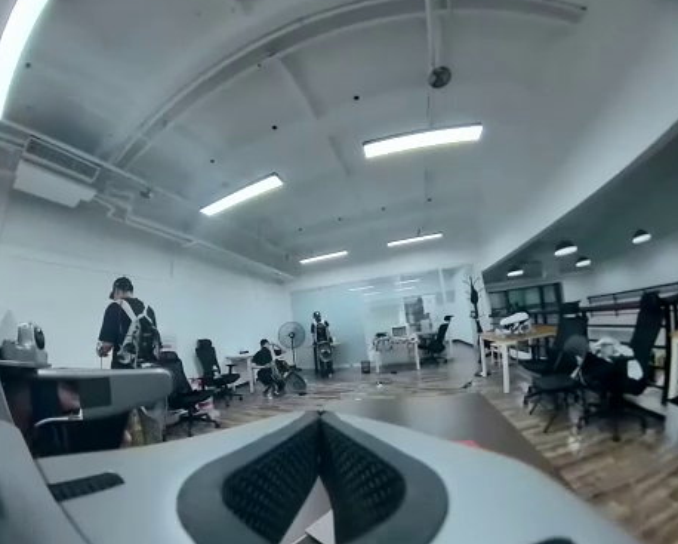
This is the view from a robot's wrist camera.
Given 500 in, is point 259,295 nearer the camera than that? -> yep
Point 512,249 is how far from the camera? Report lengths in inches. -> Somewhere near 137.3 in.
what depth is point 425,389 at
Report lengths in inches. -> It's roughly 119.9 in from the lens.
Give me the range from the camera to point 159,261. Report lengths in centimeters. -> Point 159,261 sits about 293.6 cm away.
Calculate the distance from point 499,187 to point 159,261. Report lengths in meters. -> Straight line: 5.900 m.
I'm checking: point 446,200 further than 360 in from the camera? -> nope
